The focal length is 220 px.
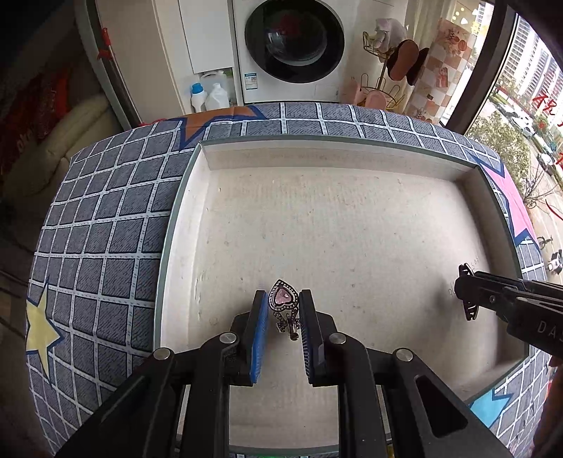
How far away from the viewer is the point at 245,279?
0.466 ft

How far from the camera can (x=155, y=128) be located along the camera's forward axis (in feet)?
0.723

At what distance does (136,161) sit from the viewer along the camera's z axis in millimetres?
201

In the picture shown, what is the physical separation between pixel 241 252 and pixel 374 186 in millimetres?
126

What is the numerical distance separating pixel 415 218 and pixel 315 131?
0.134 meters

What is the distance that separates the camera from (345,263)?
0.477 ft

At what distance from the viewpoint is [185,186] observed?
0.142 metres

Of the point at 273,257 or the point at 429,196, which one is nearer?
the point at 273,257

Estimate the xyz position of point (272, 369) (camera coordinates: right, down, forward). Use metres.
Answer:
(-0.007, 0.079, 0.117)

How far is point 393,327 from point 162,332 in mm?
144

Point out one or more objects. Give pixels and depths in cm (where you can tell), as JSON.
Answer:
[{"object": "gold wire rack", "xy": [384, 70]}, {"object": "checked cloth", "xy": [106, 226], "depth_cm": 16.5}, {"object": "shallow white box lid", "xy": [197, 218], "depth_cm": 15.8}, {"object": "washing machine", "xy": [292, 46]}]

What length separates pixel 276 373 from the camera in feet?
0.380

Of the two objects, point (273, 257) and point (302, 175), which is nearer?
point (273, 257)

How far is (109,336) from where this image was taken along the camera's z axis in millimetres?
122

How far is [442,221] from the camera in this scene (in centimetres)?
16.2

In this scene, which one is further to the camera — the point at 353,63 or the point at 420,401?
the point at 353,63

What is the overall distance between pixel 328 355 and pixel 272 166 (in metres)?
0.157

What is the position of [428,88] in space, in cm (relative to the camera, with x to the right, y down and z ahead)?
(58.0, -61.1, 56.4)
